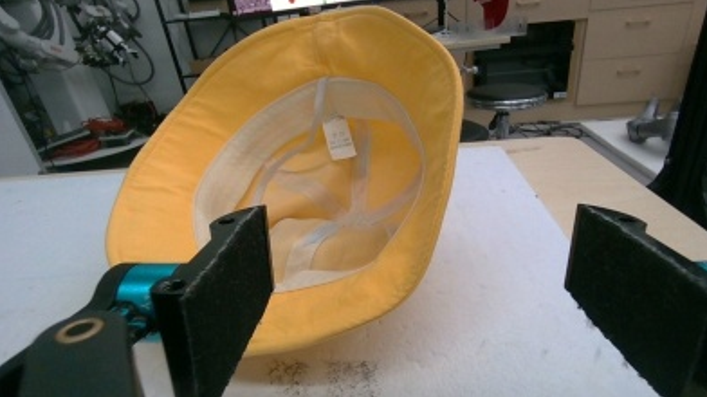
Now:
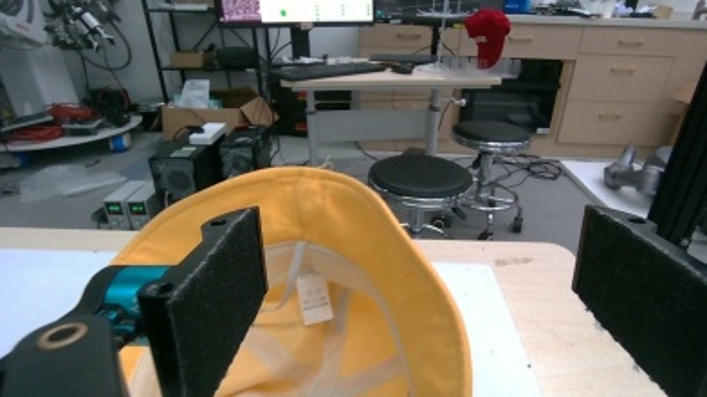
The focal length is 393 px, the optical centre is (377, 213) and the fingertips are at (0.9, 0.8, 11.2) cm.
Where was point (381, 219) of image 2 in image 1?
[395, 29]
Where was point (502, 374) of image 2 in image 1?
[512, 202]
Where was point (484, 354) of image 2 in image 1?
[496, 193]
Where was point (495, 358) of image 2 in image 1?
[505, 194]
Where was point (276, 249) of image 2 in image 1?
[303, 91]
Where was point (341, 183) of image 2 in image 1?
[353, 14]
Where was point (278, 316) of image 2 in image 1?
[309, 162]
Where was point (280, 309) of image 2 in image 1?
[310, 155]
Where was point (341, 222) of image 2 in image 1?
[355, 46]
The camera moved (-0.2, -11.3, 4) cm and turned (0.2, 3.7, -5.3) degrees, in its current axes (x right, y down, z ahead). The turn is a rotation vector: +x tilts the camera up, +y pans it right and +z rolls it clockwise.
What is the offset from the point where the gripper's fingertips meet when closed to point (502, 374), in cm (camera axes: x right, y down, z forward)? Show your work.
Same point in image 1: (512, 202)
Lens distortion: small
Corrected for the turn = (512, 202) rotated by (-0.2, -3.7, 5.3) degrees = (485, 215)
Parallax in y = 215 - 374 = -159 px
Pixels from centre = 215 - 213 = 2 px
Depth = (focal length * move down - pixels from centre * move ahead) / parallax = (393 * (-11.3) - 2 * 4) / (-159) = (-4440.9 - 8) / (-159) = -4448.9 / (-159) = 28.0 cm
Right of the camera = (x - centre x) * depth / focal length = (502 - 377) * 28.0 / 393 = 8.9 cm
Down from the camera = (y - centre y) * depth / focal length = (374 - 213) * 28.0 / 393 = 11.5 cm
Offset = (right, down, depth) - fingertips = (8.9, 11.5, 28.0) - (0.9, 0.8, 11.2) = (8.0, 10.7, 16.8) cm
Between the fingers? no
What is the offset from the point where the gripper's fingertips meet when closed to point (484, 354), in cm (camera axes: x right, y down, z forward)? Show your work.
Same point in image 1: (496, 193)
Lens distortion: small
Corrected for the turn = (496, 193) rotated by (-0.2, -3.7, 5.3) degrees = (470, 204)
Parallax in y = 204 - 354 = -150 px
Pixels from centre = 204 - 213 = -9 px
Depth = (focal length * move down - pixels from centre * move ahead) / parallax = (393 * (-11.3) - (-9) * 4) / (-150) = (-4440.9 - (-36)) / (-150) = -4404.9 / (-150) = 29.4 cm
Right of the camera = (x - centre x) * depth / focal length = (484 - 377) * 29.4 / 393 = 8.0 cm
Down from the camera = (y - centre y) * depth / focal length = (354 - 213) * 29.4 / 393 = 10.5 cm
Offset = (right, down, depth) - fingertips = (8.0, 10.5, 29.4) - (0.9, 0.8, 11.2) = (7.1, 9.7, 18.2) cm
Between the fingers? no
